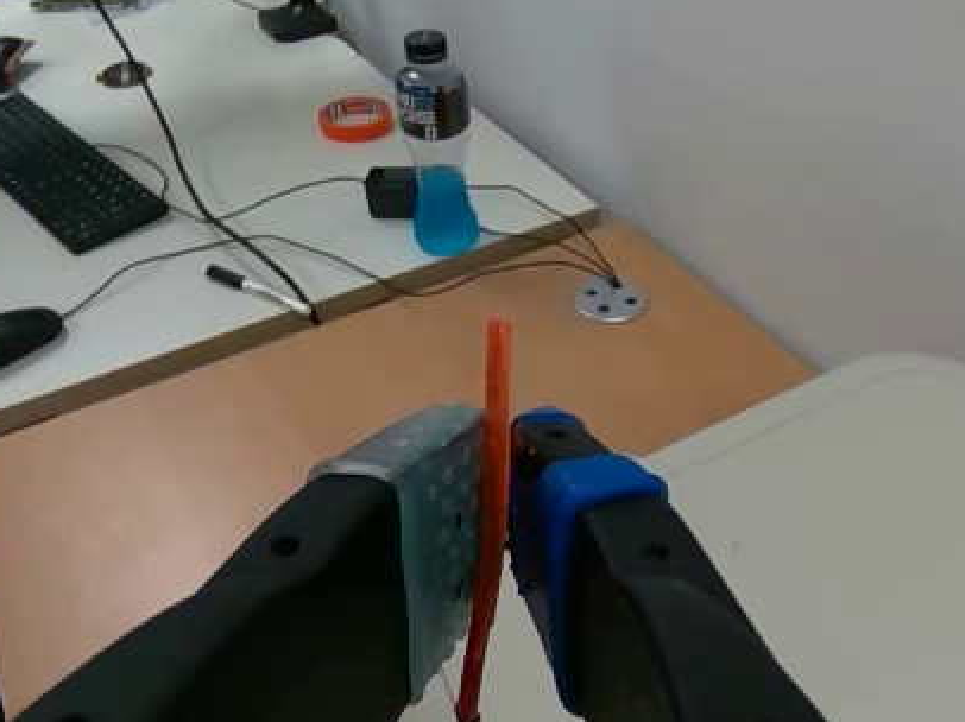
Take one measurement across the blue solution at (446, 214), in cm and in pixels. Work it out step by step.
Real size ≈ 9.1 cm
Edges: (446, 167), (446, 255)
Size in the image = 255 - 167 = 88 px
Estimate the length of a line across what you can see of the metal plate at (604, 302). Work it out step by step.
Real size ≈ 7.2 cm
Edges: (576, 296), (646, 305)
Size in the image = sqrt((646 - 576)^2 + (305 - 296)^2) = 71 px
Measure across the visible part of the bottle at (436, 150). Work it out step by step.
Real size ≈ 22.3 cm
Edges: (427, 31), (445, 256)
Size in the image = sqrt((445 - 427)^2 + (256 - 31)^2) = 226 px
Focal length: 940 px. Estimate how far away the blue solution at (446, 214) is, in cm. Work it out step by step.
Depth = focal length * real size / size in the image = 940 * 9.1 / 88 = 97.2 cm
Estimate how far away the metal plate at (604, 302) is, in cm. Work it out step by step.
Depth = focal length * real size / size in the image = 940 * 7.2 / 71 = 95.3 cm
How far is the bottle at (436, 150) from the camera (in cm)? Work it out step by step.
Depth = focal length * real size / size in the image = 940 * 22.3 / 226 = 92.8 cm
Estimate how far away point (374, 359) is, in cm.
87.1
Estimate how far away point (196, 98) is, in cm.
123.4
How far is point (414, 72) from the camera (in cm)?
85.7
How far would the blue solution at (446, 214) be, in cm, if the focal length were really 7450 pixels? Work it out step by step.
Depth = focal length * real size / size in the image = 7450 * 9.1 / 88 = 770.4 cm
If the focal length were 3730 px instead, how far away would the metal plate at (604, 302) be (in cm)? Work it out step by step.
Depth = focal length * real size / size in the image = 3730 * 7.2 / 71 = 378.3 cm
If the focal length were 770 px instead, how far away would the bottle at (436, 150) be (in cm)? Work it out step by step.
Depth = focal length * real size / size in the image = 770 * 22.3 / 226 = 76.0 cm
